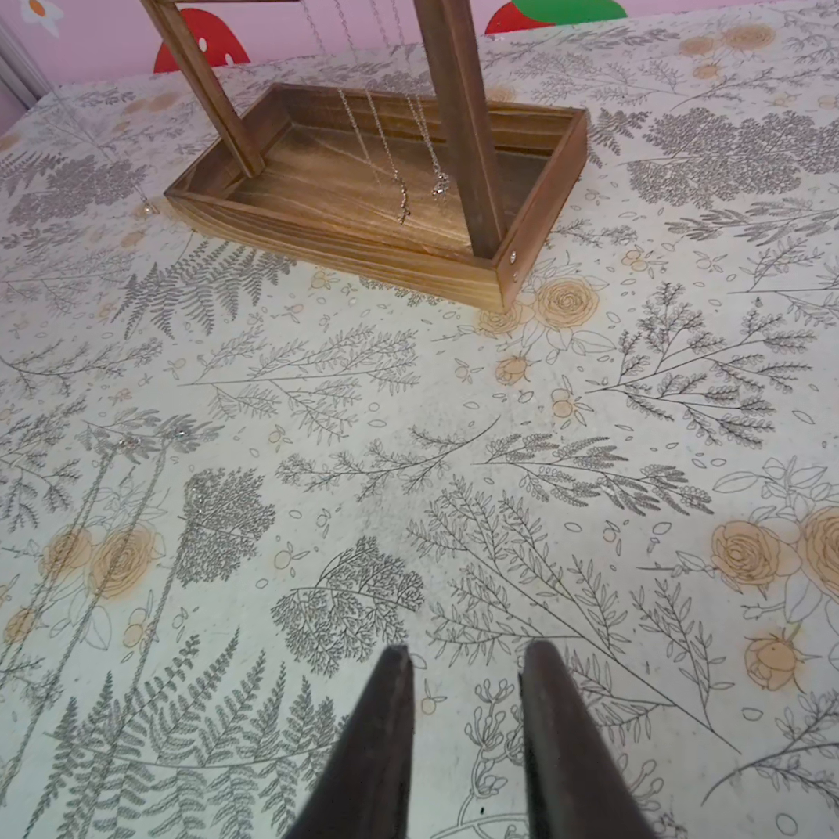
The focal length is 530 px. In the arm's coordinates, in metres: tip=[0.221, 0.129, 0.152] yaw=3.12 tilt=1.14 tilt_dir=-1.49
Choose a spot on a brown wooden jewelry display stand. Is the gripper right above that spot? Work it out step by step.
Brown wooden jewelry display stand: pixel (282, 189)
Going straight down, the gripper lands at: (541, 752)
Error right in the image ~ -0.190 m
Error up in the image ~ 0.381 m
Image right, in the arm's axes = (cos(yaw), sin(yaw)) = (cos(3.12), sin(3.12)) = (-1.000, 0.022)
Image up, in the arm's axes = (-sin(yaw), cos(yaw)) = (-0.022, -1.000)
Move = error right * image right + error up * image up = -0.190 * (-1.000, 0.022) + 0.381 * (-0.022, -1.000) = (0.182, -0.385) m
Target = tip + move = (0.221, 0.129) + (0.182, -0.385) = (0.403, -0.256) m
Length of the move = sqrt(0.182**2 + (-0.385)**2) = 0.426 m
Lined up (within 0.02 m)? 0.426 >= 0.02, so no
